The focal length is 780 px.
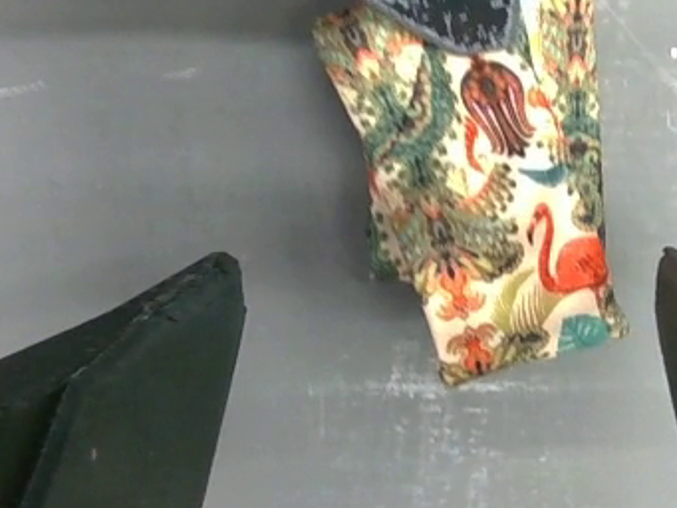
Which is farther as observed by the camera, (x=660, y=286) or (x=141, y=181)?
(x=141, y=181)

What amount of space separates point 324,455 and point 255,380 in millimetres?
24

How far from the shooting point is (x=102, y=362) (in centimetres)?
9.9

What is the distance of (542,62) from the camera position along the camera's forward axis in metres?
0.14

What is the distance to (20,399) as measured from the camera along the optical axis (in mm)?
87

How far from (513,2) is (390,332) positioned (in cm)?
8.0

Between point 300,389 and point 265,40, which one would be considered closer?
point 265,40

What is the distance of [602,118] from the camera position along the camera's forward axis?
0.16m

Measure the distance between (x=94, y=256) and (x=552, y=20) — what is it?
108 mm

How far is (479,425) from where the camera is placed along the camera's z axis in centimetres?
18.0

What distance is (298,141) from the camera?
16.4 centimetres

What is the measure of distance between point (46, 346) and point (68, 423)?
2.0 centimetres

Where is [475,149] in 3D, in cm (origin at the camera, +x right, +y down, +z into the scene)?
(2.5, -1.9, 13.8)

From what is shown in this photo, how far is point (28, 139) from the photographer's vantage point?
0.17 m

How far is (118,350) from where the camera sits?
0.340 feet

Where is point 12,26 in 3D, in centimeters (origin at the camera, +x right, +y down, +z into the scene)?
(-6.6, -4.6, 16.2)

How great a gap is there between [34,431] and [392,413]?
0.354 ft

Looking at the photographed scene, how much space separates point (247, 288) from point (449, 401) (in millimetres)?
52

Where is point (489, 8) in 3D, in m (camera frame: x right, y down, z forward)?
(0.025, -0.041, 0.124)

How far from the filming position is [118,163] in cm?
16.9
